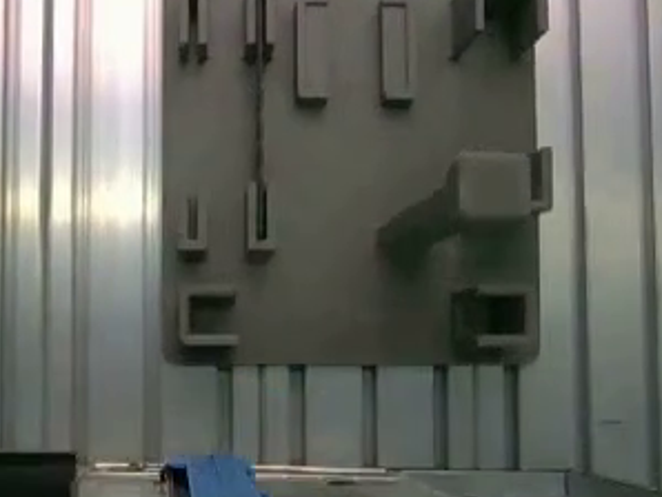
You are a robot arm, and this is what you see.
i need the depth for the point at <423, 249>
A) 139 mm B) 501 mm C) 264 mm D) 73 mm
B) 501 mm

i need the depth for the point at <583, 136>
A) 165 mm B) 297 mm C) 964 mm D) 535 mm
D) 535 mm

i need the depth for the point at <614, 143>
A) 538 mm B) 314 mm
A) 538 mm

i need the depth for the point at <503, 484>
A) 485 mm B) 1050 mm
A) 485 mm

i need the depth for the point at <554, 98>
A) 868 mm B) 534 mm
B) 534 mm

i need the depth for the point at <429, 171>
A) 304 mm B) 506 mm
B) 506 mm

